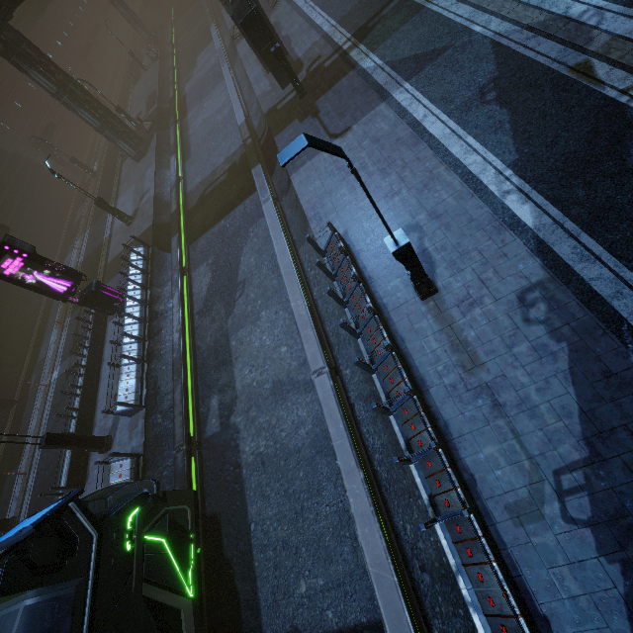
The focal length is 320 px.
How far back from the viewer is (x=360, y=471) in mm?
8391

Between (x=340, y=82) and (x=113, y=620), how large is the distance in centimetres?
2095

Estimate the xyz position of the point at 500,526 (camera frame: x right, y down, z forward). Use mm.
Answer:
(3633, 4140, 6234)

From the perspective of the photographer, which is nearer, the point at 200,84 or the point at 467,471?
the point at 467,471

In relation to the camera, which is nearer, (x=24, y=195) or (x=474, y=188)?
(x=474, y=188)

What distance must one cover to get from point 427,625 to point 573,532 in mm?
3910

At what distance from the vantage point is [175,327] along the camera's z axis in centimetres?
1562

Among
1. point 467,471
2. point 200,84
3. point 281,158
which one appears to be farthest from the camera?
point 200,84

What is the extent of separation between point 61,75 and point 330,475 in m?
34.0

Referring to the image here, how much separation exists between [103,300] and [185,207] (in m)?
8.62

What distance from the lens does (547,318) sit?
23.5 feet

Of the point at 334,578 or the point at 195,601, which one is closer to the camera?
the point at 334,578

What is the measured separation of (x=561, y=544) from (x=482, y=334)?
166 inches

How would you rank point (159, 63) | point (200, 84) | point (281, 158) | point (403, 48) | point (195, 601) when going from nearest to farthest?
point (281, 158) → point (195, 601) → point (403, 48) → point (200, 84) → point (159, 63)

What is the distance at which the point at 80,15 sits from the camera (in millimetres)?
62250

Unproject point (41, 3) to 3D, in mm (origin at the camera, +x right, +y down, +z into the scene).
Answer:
(-36390, -41355, 41812)

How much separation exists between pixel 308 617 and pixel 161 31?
69.5 m

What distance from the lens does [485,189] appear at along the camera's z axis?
923 cm

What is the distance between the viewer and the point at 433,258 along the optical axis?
9242 millimetres

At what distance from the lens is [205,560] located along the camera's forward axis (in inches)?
413

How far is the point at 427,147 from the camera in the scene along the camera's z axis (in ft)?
36.1

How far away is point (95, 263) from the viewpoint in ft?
78.9

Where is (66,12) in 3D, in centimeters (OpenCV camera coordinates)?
(-4552, -5543, 5769)
